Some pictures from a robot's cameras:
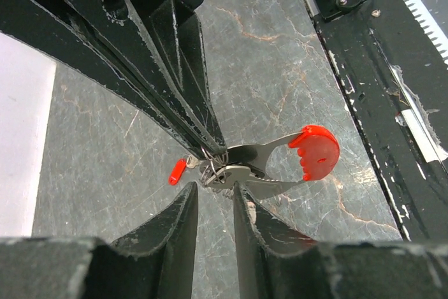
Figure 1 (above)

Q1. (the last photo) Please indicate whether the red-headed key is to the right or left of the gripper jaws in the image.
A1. Right.

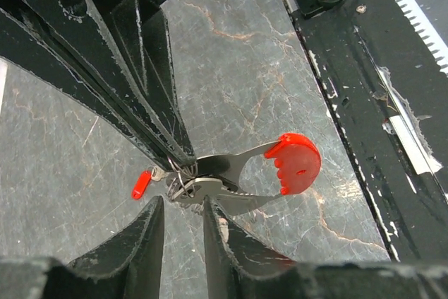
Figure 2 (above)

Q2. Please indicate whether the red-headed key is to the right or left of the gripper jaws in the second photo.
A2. Right.

